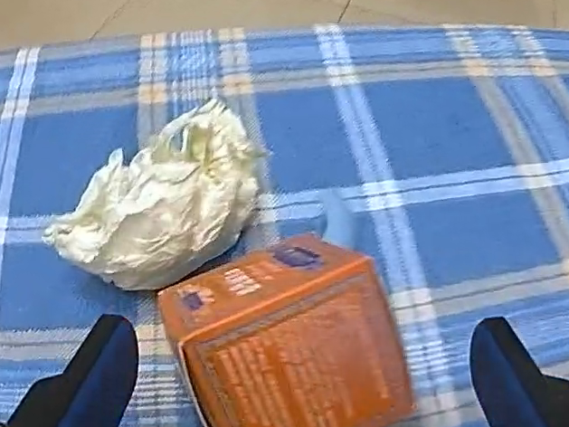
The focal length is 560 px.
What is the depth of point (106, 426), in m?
0.091
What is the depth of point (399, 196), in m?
0.208
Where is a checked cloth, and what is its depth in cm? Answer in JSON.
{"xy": [535, 177], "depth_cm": 21.7}
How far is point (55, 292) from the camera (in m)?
0.176
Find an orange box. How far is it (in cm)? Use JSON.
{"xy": [289, 348], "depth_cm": 11.6}
